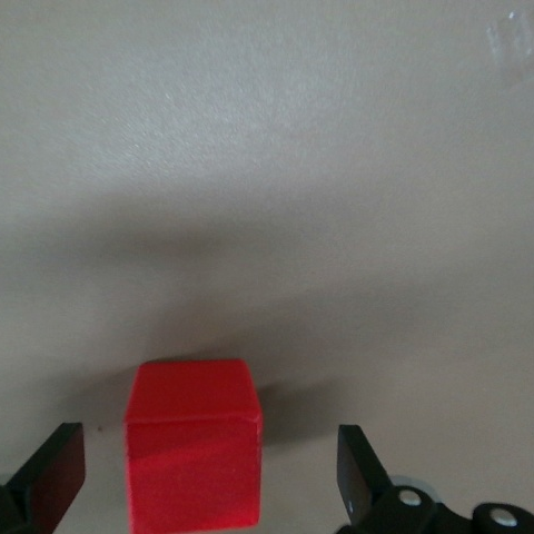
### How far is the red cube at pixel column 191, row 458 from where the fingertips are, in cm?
1.2cm

